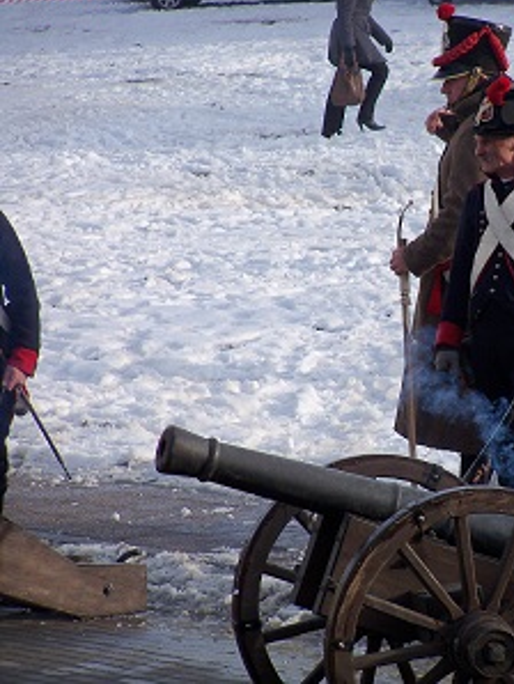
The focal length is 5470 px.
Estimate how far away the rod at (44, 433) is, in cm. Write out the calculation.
Opposite edges: (19, 391), (69, 481)
Physical span ≈ 34.8 cm
Span in the image = sqrt((69 - 19)^2 + (481 - 391)^2) = 103 px
Depth = focal length * physical span / span in the image = 5470 * 34.8 / 103 = 1848.1 cm
